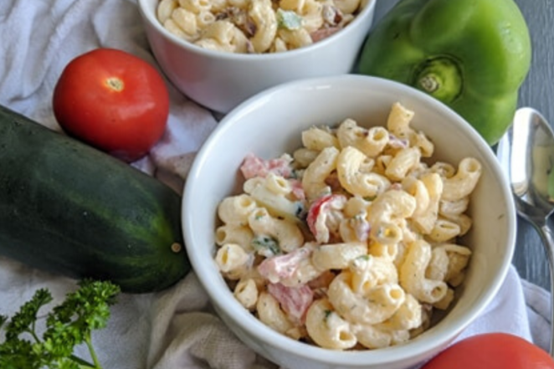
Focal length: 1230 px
distance camera to the white ceramic bowl at x=283, y=135: 52 cm.
the white ceramic bowl at x=283, y=135 → the spot at pixel x=351, y=123 length: 3 cm.
the silver spoon at x=540, y=202–the spot at pixel x=218, y=267 distance: 15 cm.
the silver spoon at x=540, y=202 camera depth: 53 cm.
the spot at pixel x=351, y=123 z distance from camera: 51 cm.
depth at the spot at pixel x=252, y=39: 53 cm.
